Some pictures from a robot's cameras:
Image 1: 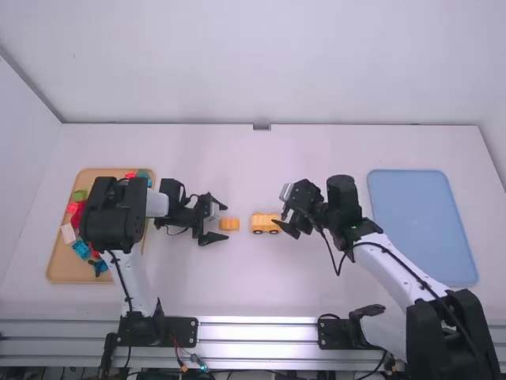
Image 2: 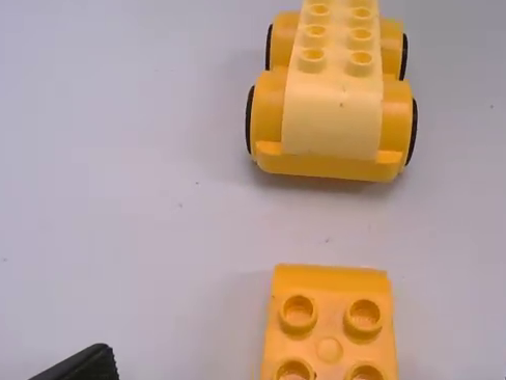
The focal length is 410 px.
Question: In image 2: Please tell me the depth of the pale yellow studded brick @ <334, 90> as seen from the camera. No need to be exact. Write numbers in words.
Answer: five inches

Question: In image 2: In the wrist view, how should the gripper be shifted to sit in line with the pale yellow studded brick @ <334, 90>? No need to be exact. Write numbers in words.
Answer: zero inches to the right and two inches up

